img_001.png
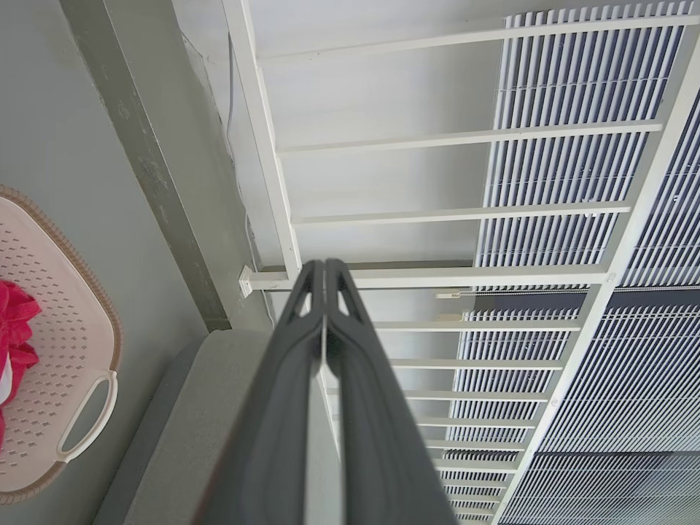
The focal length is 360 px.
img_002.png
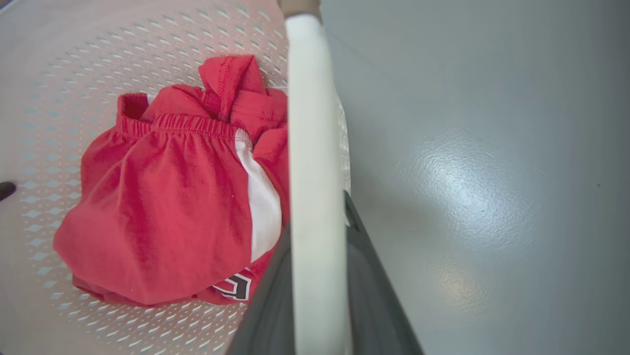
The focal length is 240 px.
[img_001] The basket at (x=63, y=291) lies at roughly 0.390 metres from the camera.
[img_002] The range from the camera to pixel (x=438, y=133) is 0.189 metres.
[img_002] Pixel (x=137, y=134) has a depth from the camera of 0.184 metres.
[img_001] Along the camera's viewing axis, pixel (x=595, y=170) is 0.794 metres out.
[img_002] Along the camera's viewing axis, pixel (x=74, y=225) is 0.162 metres out.
